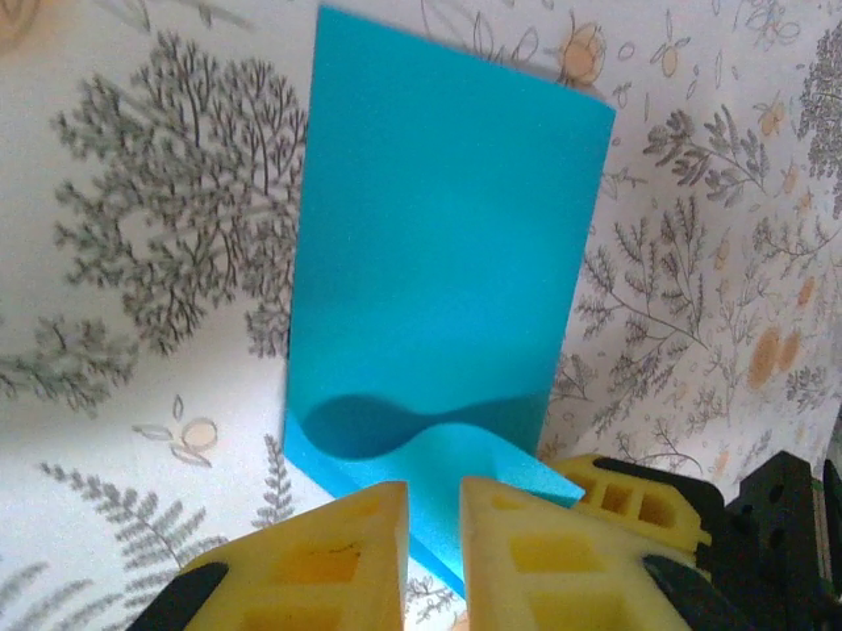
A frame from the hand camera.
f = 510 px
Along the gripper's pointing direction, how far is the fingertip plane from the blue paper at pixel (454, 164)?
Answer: Estimated 0.067 m.
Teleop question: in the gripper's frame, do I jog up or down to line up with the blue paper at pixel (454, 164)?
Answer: It's up.
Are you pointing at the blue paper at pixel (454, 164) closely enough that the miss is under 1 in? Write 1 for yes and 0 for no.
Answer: 0
